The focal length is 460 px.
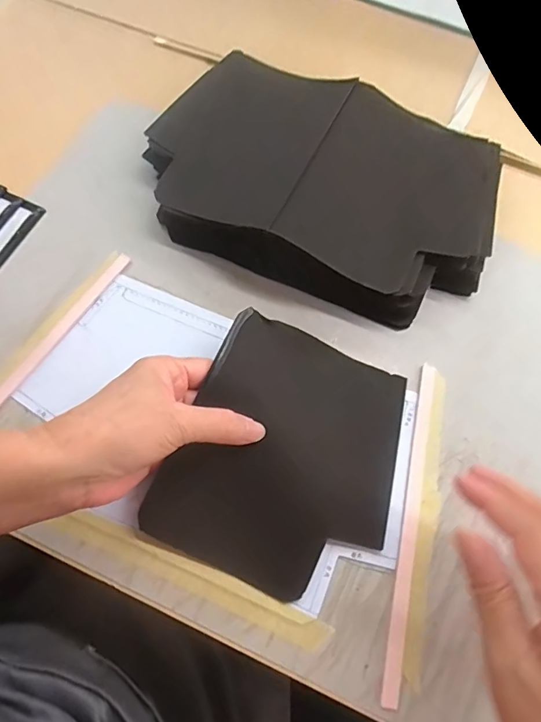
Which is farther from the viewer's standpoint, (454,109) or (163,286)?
(454,109)

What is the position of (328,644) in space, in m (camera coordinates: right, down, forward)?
(0.036, 0.175, 0.281)

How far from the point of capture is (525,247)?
39.1 cm

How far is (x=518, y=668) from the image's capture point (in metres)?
0.200

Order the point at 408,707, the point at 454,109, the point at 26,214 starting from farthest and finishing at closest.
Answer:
the point at 454,109 > the point at 26,214 > the point at 408,707

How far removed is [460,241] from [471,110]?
0.172m

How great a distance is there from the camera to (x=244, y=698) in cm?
36.4

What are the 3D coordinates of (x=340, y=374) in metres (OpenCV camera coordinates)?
(0.052, 0.010, 0.337)

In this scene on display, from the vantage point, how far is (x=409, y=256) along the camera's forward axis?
1.138 ft

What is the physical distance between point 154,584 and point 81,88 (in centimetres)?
56.5

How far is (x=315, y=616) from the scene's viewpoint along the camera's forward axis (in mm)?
286

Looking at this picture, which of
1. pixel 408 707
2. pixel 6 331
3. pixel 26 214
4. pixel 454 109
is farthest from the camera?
pixel 454 109

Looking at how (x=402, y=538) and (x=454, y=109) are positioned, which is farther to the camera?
(x=454, y=109)

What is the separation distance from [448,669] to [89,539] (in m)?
0.237

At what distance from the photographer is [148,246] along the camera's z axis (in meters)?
0.378

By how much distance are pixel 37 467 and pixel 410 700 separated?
25.2 cm

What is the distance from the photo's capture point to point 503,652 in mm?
206

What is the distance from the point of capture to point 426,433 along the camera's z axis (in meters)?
0.329

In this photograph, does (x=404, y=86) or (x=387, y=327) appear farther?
(x=404, y=86)

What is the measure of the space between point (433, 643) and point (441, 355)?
7.67 inches

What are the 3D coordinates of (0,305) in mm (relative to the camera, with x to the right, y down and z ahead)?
(-212, -43, 357)

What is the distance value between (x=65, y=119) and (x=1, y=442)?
0.480 m

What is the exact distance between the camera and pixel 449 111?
1.427 feet
